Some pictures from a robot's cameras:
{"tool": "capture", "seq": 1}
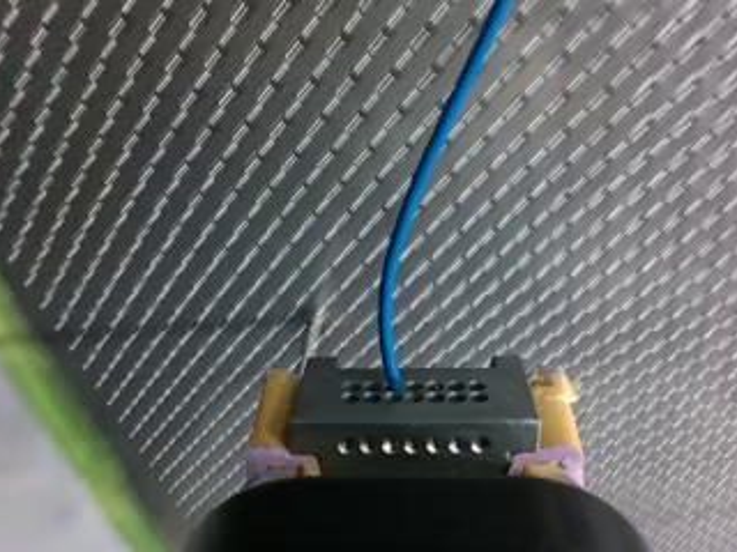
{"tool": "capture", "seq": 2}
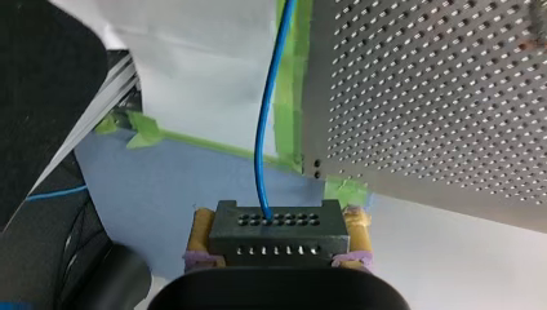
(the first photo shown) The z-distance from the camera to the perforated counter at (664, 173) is 35.0 cm.
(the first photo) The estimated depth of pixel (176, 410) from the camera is 52.5 cm.
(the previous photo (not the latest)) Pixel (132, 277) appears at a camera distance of 43.9 cm.
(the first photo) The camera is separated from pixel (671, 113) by 32.9 cm.
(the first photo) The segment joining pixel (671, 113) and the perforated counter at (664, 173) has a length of 3.4 cm.
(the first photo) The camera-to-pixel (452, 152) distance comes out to 35.7 cm.
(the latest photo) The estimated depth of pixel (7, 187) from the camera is 49.1 cm.
